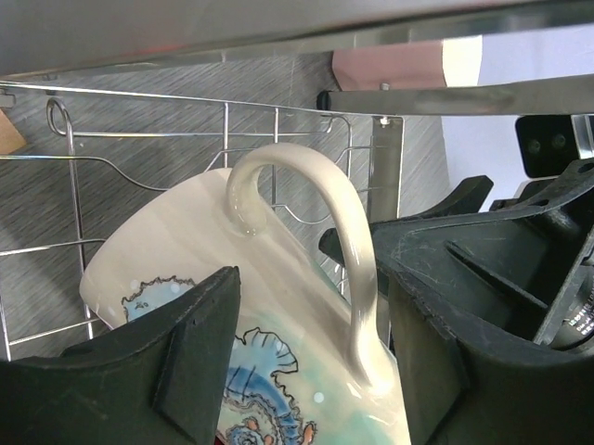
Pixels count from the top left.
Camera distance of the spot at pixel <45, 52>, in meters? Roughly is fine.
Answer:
0.09
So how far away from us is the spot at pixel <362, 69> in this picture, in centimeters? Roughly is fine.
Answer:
33
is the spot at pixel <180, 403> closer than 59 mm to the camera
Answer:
No
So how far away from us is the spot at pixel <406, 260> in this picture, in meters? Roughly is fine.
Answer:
0.16
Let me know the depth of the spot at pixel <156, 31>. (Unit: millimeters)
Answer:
65
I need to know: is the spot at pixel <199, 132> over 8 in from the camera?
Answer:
Yes
